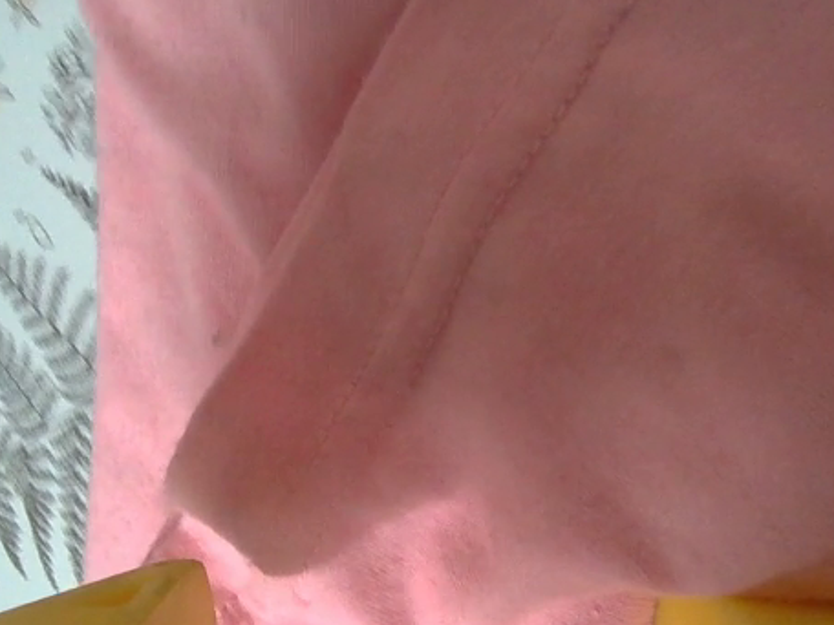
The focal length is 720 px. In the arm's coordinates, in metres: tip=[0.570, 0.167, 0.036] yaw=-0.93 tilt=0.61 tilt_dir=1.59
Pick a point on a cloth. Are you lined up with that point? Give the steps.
Cloth: at (575, 243)
Going straight down, the gripper lands at: (483, 551)
Offset right in the image ~ 0.013 m
Offset up in the image ~ 0.045 m
Image right, in the arm's axes = (cos(yaw), sin(yaw)) = (cos(-0.93), sin(-0.93)) = (0.598, -0.802)
Image up, in the arm's axes = (-sin(yaw), cos(yaw)) = (0.802, 0.598)
Move = offset right * image right + offset up * image up = 0.013 * (0.598, -0.802) + 0.045 * (0.802, 0.598) = (0.044, 0.016) m
Goal = tip + move = (0.570, 0.167) + (0.044, 0.016) = (0.614, 0.183) m
Distance to move = sqrt(0.044**2 + 0.016**2) = 0.047 m
Lined up (within 0.02 m)? 0.047 >= 0.02, so no
